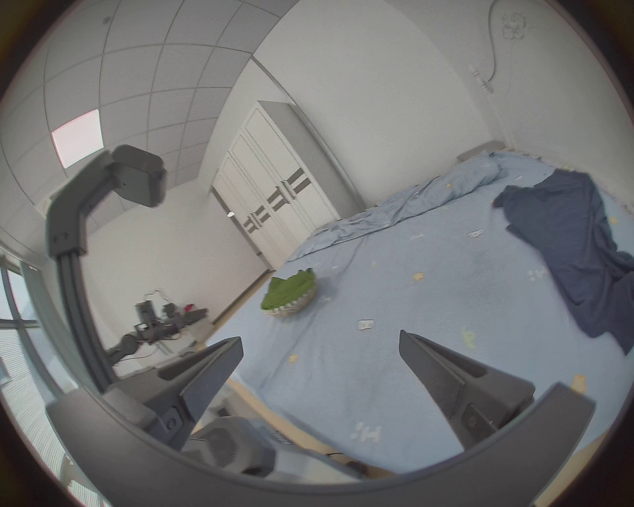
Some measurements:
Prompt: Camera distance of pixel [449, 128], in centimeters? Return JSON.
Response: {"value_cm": 108.0}

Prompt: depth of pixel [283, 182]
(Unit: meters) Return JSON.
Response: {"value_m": 1.754}

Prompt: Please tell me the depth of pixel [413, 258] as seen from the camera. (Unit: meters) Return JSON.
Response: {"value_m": 0.522}

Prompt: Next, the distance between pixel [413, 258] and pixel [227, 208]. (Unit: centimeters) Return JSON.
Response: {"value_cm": 417.5}

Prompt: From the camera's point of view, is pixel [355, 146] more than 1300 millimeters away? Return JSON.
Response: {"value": true}

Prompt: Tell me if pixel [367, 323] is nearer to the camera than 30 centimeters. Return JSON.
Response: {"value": false}

